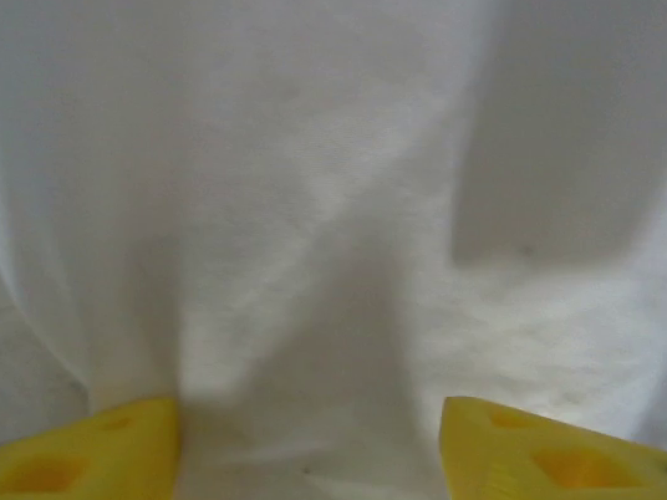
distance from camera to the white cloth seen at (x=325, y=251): 10.3 cm.
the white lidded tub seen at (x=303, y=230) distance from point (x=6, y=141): Not visible.
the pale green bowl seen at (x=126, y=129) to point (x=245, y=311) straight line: Pale green bowl not found.
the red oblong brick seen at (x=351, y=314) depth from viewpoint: Not visible.
